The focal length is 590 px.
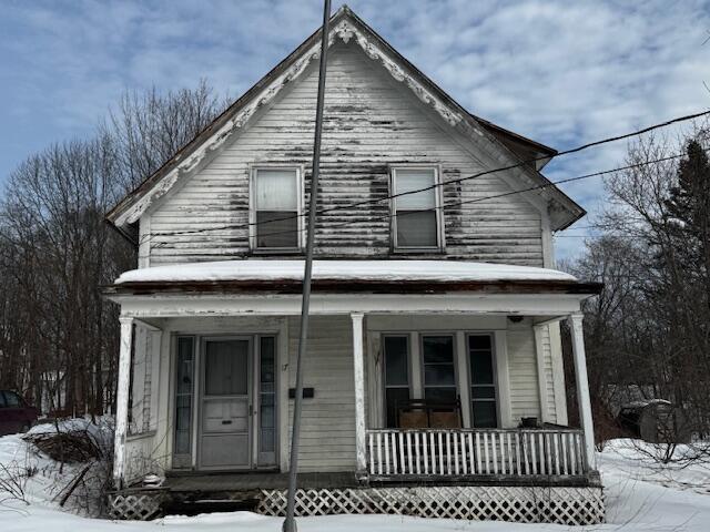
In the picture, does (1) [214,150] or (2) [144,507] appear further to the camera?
(1) [214,150]

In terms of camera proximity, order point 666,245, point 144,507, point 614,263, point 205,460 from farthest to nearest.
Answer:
point 614,263
point 666,245
point 205,460
point 144,507

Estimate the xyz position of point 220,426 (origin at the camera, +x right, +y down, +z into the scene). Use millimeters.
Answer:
(-2322, 2761, 10234)

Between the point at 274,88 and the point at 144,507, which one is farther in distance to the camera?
the point at 274,88

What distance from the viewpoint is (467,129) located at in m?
11.2

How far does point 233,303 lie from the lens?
870 centimetres

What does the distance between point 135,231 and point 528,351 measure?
7753 millimetres

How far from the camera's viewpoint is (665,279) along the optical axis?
808 inches

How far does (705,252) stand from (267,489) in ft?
50.1

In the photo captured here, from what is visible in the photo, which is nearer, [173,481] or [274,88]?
[173,481]

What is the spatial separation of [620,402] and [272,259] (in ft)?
87.3

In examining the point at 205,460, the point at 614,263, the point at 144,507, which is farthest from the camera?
the point at 614,263

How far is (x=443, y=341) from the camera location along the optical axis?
10.7 m

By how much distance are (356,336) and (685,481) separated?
28.8 ft

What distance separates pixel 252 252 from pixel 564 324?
820 inches

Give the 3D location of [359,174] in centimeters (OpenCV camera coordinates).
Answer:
(9, -173, 1123)

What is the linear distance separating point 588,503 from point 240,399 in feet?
18.9

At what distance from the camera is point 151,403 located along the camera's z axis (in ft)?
32.6

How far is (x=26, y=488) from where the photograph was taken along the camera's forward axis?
8.93m

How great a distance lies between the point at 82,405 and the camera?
26.8 meters

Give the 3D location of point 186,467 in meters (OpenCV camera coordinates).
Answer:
(-2.82, 3.38, 9.98)

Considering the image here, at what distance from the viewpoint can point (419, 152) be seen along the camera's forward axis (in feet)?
37.6

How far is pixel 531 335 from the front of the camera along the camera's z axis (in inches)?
424
